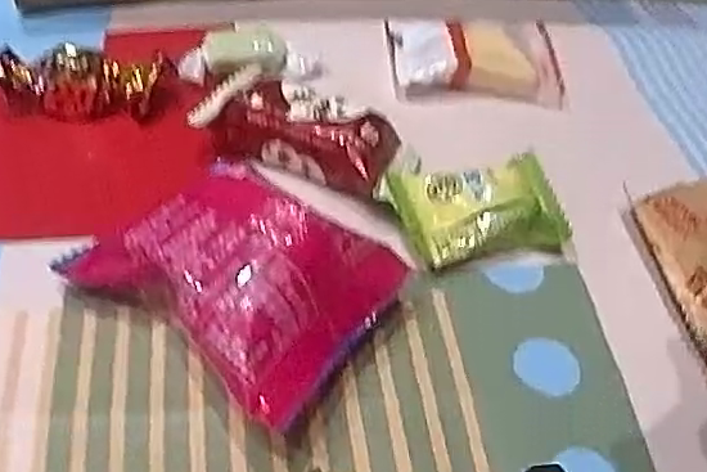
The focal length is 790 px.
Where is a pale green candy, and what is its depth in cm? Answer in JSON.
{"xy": [253, 52], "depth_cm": 25.1}
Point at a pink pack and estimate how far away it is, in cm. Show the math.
Pixel: (247, 290)
Edges: (160, 210), (351, 356)
Apparent size = √((351 − 160)² + (356 − 210)²) = 240 px
True size ≈ 5.2 cm
Distance = focal length × true size / apparent size = 790 × 5.2 / 240 = 17.1 cm
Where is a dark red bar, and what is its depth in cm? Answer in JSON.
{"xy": [305, 142], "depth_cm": 21.0}
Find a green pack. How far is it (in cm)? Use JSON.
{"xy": [474, 206], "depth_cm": 19.5}
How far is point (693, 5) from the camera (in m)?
0.305
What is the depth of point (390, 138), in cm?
21.6
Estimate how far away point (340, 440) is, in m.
0.163
